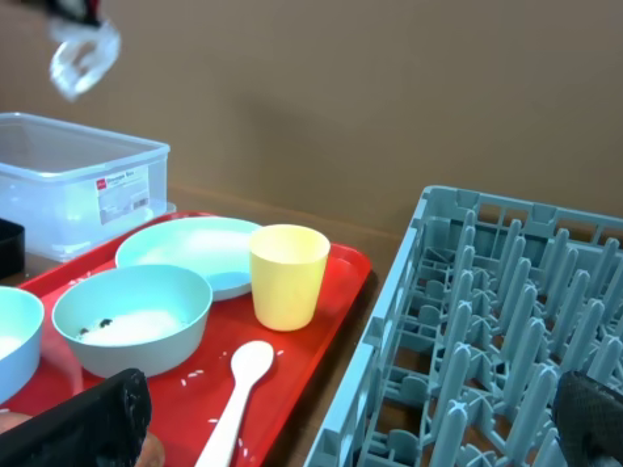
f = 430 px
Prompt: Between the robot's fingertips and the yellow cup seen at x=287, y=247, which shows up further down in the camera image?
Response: The robot's fingertips

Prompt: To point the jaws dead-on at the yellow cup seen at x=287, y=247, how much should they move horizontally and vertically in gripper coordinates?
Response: 2.6 inches to the left; 4.4 inches down

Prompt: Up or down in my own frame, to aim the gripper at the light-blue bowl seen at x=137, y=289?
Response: Down

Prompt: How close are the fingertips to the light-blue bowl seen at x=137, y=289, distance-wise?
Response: 14.0 inches

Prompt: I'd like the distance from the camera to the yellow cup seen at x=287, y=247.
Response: 16.4 inches

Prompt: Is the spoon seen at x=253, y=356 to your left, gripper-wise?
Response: Yes

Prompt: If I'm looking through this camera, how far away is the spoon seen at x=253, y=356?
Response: 14.2 inches

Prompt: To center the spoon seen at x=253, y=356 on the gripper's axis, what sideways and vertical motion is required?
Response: 3.4 inches to the left; 6.8 inches down

